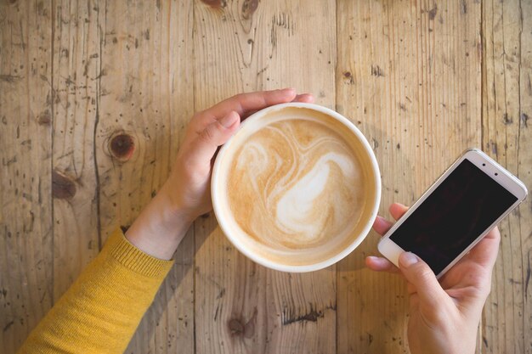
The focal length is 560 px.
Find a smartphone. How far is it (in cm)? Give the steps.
Pixel: (455, 211)
Edge pixels: (390, 261), (509, 172)
Size in the image = √((509 − 390)² + (261 − 172)²) = 149 px
Real size ≈ 13.4 cm
Depth = focal length × real size / size in the image = 560 × 13.4 / 149 = 50.4 cm
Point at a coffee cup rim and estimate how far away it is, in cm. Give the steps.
Pixel: (328, 260)
Edge pixels: (251, 260), (347, 119)
Size in the image = √((347 − 251)² + (260 − 119)²) = 171 px
Real size ≈ 14.4 cm
Depth = focal length × real size / size in the image = 560 × 14.4 / 171 = 47.2 cm
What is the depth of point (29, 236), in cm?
57.3
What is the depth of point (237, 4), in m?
0.568
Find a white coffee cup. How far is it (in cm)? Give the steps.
Pixel: (296, 254)
Edge pixels: (275, 269), (319, 106)
Size in the image = √((319 − 275)² + (269 − 106)²) = 169 px
Real size ≈ 14.8 cm
Depth = focal length × real size / size in the image = 560 × 14.8 / 169 = 49.0 cm
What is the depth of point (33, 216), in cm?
57.3
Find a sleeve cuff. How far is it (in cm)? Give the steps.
Pixel: (135, 256)
Edge pixels: (107, 240), (166, 274)
Size in the image = √((166 − 107)² + (274 − 240)²) = 68 px
Real size ≈ 6.6 cm
Depth = focal length × real size / size in the image = 560 × 6.6 / 68 = 54.4 cm
